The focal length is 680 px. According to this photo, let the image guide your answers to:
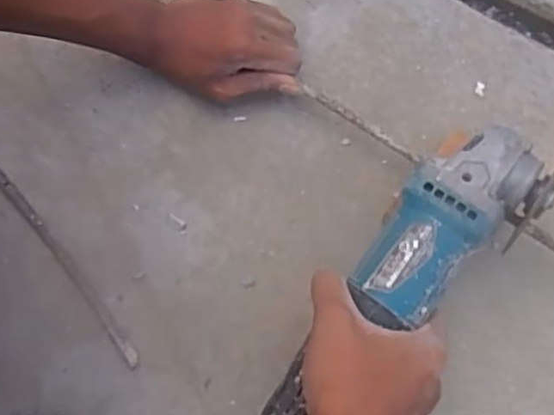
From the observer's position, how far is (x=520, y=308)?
0.534 metres

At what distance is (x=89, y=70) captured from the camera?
0.571 meters

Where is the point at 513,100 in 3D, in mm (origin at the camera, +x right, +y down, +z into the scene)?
(200, -91, 565)

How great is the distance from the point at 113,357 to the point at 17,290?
0.296 ft

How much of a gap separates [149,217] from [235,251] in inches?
2.94

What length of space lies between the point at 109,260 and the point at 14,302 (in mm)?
76

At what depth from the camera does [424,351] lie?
0.418m

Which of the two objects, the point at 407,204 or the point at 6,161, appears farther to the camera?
the point at 6,161

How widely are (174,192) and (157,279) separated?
0.070 m

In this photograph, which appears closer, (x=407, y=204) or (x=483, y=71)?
(x=407, y=204)

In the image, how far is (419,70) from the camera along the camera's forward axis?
56.8 centimetres

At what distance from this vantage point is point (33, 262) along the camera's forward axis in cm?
54.3

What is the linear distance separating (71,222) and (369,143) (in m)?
0.248

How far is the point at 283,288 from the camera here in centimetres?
53.8

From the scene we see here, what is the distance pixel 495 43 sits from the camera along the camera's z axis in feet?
1.887

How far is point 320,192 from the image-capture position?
1.819 ft

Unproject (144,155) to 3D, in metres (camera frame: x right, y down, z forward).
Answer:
(-0.109, -0.044, 0.560)

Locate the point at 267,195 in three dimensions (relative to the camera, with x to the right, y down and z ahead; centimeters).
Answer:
(-0.8, -1.1, 55.5)

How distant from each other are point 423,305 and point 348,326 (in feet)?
0.184

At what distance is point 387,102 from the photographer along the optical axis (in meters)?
0.565

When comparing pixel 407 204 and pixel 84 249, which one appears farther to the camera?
pixel 84 249
